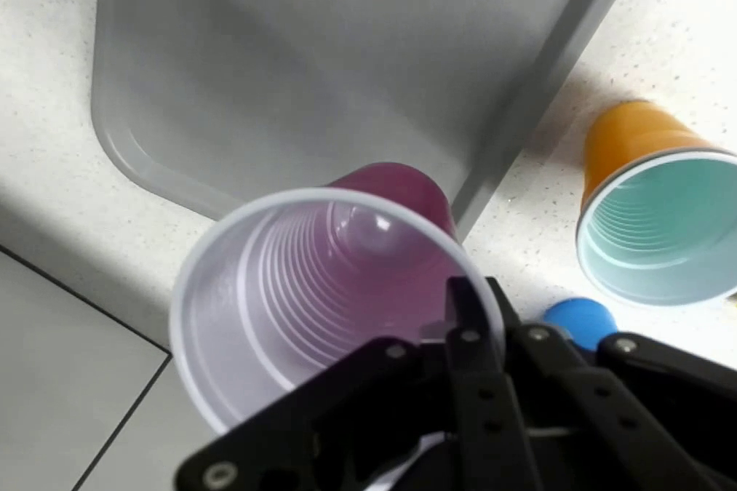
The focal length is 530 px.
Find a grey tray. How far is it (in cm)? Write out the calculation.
Position in the image: (314, 95)
Edge pixels: (92, 120), (537, 120)
Size in the image = 537 - 92 = 445 px
Actual size ≈ 34.7 cm
Distance from the camera = focal length × actual size / size in the image = 530 × 34.7 / 445 = 41.3 cm
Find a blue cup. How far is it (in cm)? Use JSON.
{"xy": [580, 321], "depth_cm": 41.4}
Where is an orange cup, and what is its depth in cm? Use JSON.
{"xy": [634, 134], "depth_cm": 28.8}
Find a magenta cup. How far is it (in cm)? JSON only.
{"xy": [336, 291], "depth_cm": 23.1}
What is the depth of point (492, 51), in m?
0.342
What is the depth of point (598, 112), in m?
0.350
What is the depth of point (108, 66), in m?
0.406
